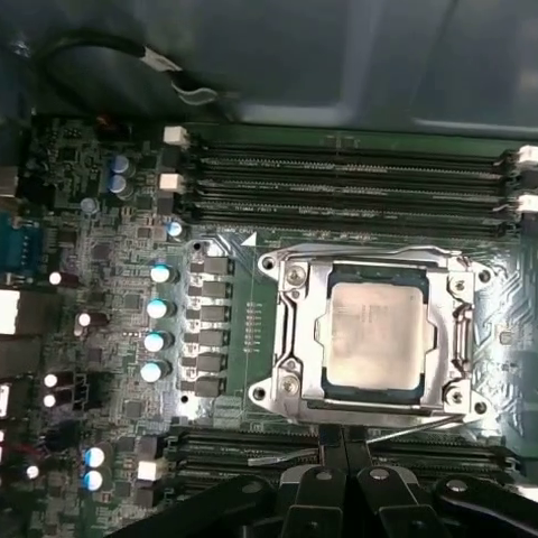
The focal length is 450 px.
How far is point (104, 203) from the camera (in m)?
0.20
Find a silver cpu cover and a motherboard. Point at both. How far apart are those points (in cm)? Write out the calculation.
Silver cpu cover: at (371, 350), depth ≈ 18.4 cm
Motherboard: at (220, 290), depth ≈ 18.8 cm
Offset across the image ≈ 6.8 cm
Depth offset = 18.8 − 18.4 = 0.4 cm
Distance = √(offset across the image² + depth offset²) = √(6.8² + 0.4²) = 6.8 cm
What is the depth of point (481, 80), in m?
0.16
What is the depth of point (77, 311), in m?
0.19
